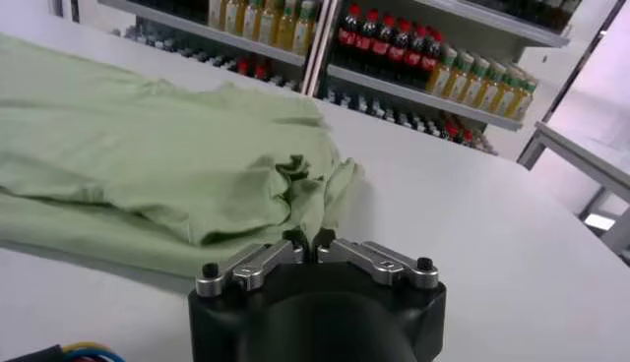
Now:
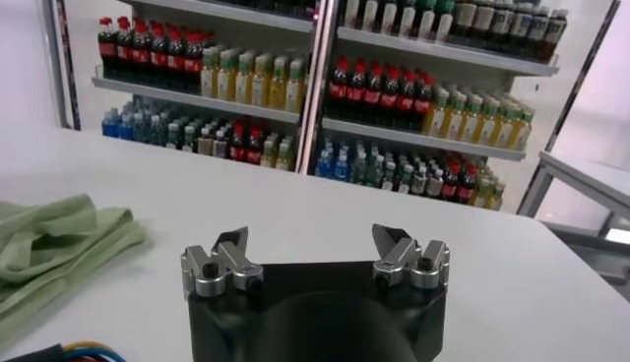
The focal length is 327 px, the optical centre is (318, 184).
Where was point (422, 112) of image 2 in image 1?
[428, 70]
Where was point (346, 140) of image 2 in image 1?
[349, 91]
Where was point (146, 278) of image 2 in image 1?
[158, 143]
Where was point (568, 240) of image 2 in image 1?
hidden
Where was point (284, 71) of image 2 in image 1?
[295, 10]
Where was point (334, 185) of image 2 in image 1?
[335, 109]
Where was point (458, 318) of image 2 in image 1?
[435, 214]
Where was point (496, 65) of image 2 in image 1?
[508, 29]
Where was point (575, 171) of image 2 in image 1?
[565, 141]
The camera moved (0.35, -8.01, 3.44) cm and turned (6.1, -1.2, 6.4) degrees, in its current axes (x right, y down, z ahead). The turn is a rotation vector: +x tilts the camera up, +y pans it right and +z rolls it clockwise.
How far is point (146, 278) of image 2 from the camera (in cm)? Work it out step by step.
Same point in image 1: (158, 143)
Lens distortion: small
With the camera's turn undone = (158, 143) rotated by (-6.1, 1.2, -6.4) degrees = (166, 196)
Disparity in y = 196 - 278 = -82 px
Pixels from centre = 196 - 184 = 12 px
Depth = (focal length * move down - pixels from centre * move ahead) / disparity = (327 * (-8.01) - 12 * 3.44) / (-82) = (-2619.27 - 41.28) / (-82) = -2660.55 / (-82) = 32.4 cm
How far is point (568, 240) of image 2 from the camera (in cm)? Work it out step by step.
Same point in image 1: hidden, so can't triangulate
Depth ≈ 218.3 cm
